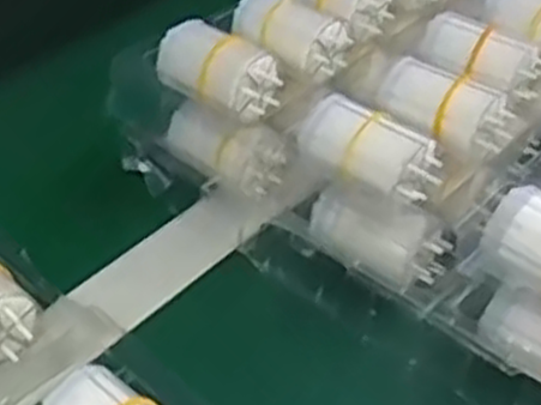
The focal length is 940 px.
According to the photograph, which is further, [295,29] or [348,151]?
[295,29]

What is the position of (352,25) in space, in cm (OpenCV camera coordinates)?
(4.5, -9.8, 52.0)

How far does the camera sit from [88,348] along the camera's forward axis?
413mm

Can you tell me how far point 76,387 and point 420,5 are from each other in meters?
0.318

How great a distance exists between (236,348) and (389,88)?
0.149m

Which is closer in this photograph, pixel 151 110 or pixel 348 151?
pixel 348 151

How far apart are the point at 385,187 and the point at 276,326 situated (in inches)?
3.59

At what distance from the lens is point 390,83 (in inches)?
18.18

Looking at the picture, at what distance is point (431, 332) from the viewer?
1.327 feet

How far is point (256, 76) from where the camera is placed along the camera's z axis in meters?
0.462

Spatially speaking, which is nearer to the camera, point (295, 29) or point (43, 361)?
point (43, 361)

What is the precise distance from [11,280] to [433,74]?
22.0cm

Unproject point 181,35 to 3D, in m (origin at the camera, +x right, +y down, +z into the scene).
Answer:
(-0.045, -0.086, 0.479)

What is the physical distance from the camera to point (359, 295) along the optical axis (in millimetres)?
429

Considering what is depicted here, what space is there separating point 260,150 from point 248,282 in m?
0.068

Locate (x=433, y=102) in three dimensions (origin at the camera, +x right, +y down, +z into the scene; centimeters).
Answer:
(7.8, -4.8, 44.9)

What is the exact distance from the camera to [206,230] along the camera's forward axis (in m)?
0.482

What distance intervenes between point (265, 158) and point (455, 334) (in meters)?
0.139

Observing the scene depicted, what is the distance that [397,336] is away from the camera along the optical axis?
416 mm

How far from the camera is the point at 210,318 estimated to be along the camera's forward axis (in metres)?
0.468

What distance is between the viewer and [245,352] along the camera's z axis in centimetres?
46.4
